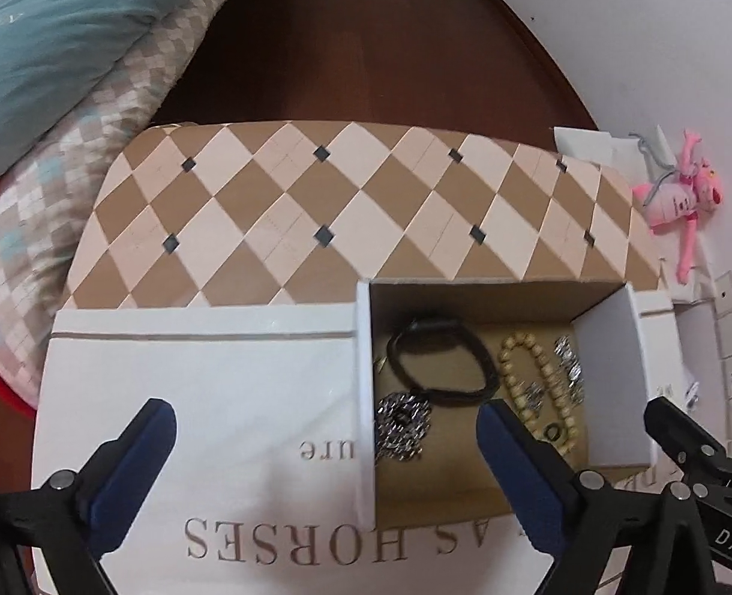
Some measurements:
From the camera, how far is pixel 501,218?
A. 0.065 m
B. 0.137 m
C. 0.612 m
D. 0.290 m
D. 0.290 m
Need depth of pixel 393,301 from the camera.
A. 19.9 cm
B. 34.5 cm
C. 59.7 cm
A. 19.9 cm
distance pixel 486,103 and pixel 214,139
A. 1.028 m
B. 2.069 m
A. 1.028 m
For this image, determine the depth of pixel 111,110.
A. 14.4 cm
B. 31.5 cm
B. 31.5 cm
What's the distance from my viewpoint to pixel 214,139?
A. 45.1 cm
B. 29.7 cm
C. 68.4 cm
B. 29.7 cm
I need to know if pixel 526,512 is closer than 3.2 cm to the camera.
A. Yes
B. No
B. No
